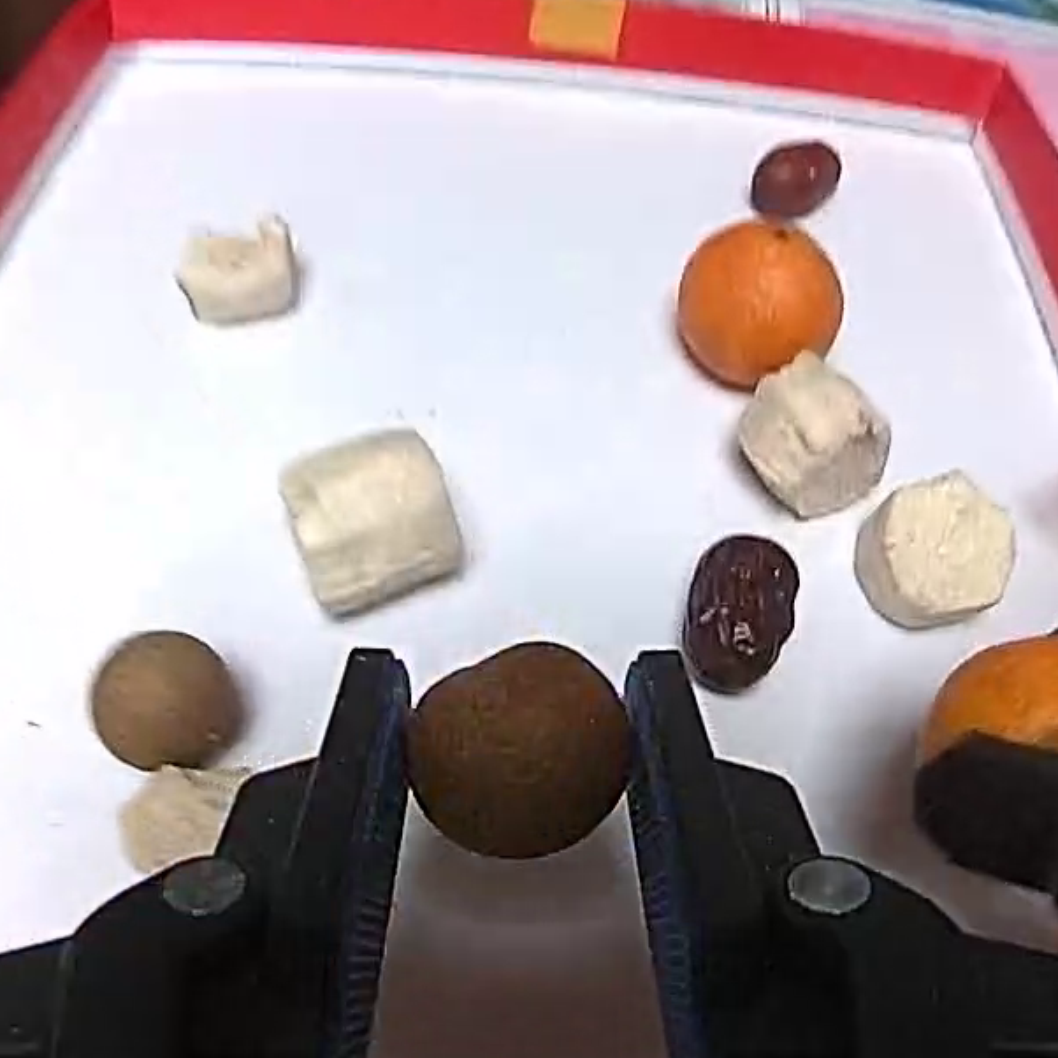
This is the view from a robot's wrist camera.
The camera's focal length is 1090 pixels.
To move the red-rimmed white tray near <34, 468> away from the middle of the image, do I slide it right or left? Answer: Left.
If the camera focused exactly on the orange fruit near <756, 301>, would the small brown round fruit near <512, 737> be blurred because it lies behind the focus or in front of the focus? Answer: In front of the focus.
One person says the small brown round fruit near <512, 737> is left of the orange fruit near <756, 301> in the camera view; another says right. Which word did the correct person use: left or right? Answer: Left.
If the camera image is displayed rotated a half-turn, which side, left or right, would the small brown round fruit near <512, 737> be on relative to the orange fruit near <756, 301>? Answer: Right.
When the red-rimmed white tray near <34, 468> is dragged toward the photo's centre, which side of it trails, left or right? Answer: Left.
